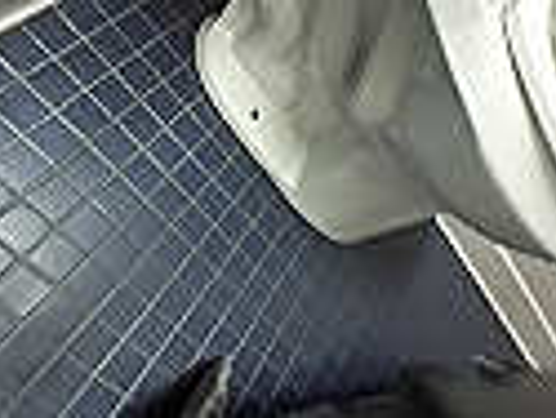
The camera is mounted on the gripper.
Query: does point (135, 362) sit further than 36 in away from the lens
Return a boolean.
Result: false
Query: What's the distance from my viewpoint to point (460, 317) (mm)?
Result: The depth is 990 mm.
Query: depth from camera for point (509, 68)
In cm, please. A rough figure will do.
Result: Looks like 34 cm.
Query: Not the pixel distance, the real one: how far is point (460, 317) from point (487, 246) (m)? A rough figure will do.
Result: They're about 0.20 m apart.
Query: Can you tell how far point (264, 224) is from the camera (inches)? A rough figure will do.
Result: Looks like 27 in.
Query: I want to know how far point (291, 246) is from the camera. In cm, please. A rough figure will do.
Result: The depth is 70 cm.
